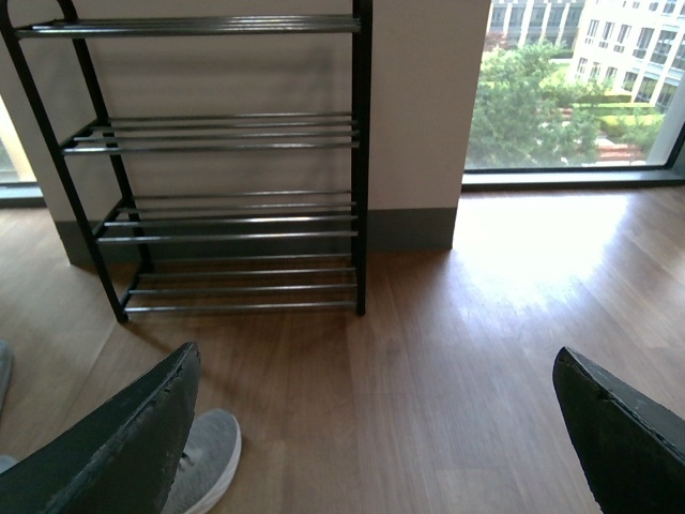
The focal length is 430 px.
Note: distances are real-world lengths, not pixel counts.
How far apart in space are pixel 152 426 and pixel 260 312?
31.55 inches

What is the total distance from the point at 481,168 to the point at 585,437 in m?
1.436

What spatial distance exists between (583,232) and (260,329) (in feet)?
2.912

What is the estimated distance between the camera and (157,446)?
7.9cm

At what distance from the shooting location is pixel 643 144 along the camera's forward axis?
140.3 cm

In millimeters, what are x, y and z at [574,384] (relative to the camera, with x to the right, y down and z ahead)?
(49, 26, 89)

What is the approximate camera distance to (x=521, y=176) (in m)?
1.355

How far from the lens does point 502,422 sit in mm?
659

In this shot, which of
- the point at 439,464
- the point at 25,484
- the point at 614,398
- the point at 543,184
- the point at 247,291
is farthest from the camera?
the point at 543,184

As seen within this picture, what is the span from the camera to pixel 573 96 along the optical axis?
1.314 meters

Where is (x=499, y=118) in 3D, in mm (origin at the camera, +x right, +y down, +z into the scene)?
(491, -451, 1330)

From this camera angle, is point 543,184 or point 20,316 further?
point 543,184

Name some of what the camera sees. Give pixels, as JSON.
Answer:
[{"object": "shoe rack", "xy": [213, 213]}]

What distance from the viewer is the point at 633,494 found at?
74 millimetres

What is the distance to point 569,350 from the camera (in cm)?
9.3

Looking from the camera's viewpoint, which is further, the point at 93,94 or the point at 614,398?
the point at 93,94

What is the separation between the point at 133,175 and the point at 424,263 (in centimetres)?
68.7

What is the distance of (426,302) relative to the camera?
0.892 metres
